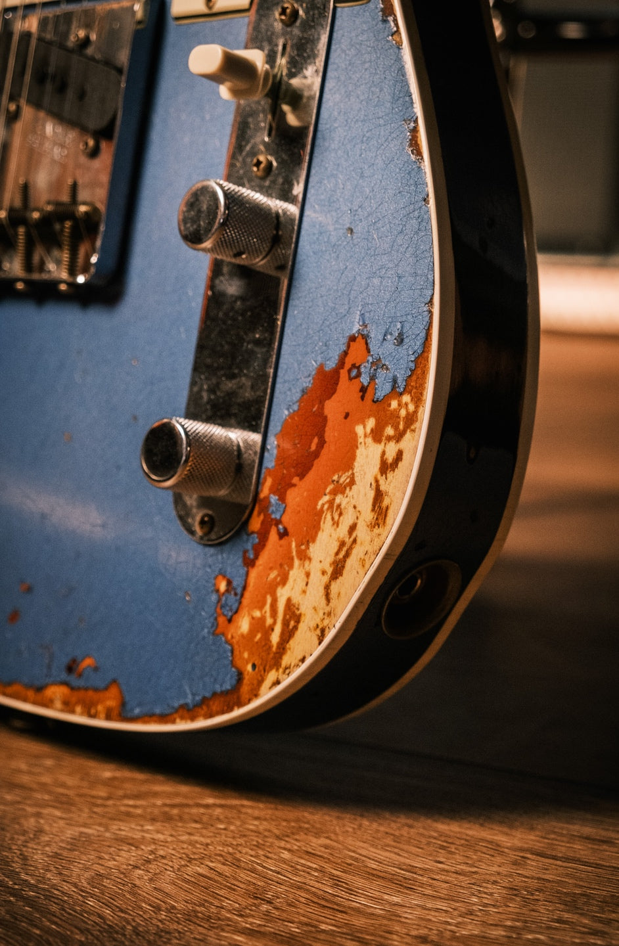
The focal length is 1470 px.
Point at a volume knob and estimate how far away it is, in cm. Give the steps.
Pixel: (201, 459)
Edges: (142, 447), (253, 468)
Apparent size = sqrt((253 - 142)^2 + (468 - 447)^2) = 113 px
Physical size ≈ 2.4 cm
Distance from the camera = focal length * physical size / apparent size = 1470 * 2.4 / 113 = 31.2 cm
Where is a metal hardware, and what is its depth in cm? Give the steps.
Pixel: (238, 225)
Edges: (181, 203), (292, 245)
Apparent size = sqrt((292 - 181)^2 + (245 - 203)^2) = 119 px
Physical size ≈ 2.5 cm
Distance from the camera = focal length * physical size / apparent size = 1470 * 2.5 / 119 = 30.9 cm
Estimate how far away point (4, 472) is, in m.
0.367
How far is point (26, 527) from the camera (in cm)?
36.0
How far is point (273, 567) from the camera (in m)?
0.306
